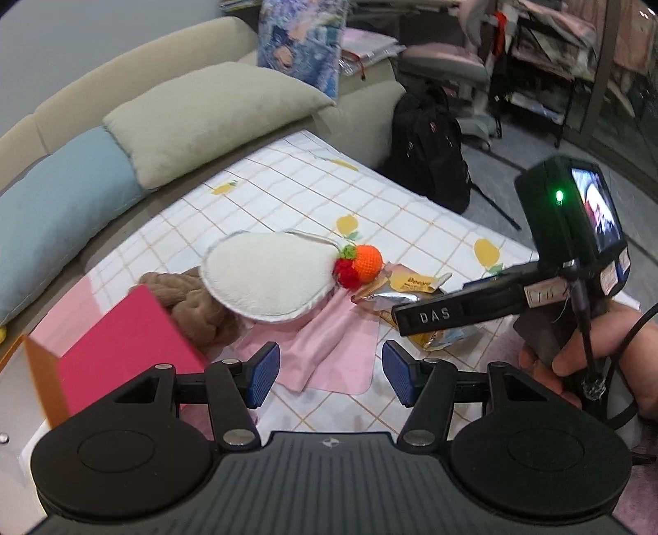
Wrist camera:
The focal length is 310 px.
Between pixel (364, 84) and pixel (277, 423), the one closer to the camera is pixel (277, 423).
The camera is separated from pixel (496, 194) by one hundred one centimetres.
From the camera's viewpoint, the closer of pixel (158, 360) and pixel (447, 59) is pixel (158, 360).
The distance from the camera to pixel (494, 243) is thirty-six centimetres.
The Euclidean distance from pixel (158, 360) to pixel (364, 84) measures eighty-four centimetres.
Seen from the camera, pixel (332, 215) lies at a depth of forty-one centimetres.
